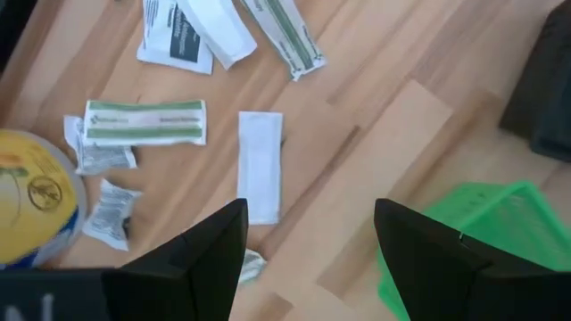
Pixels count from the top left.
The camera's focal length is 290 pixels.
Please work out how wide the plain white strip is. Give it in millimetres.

33

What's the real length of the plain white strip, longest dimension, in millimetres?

89

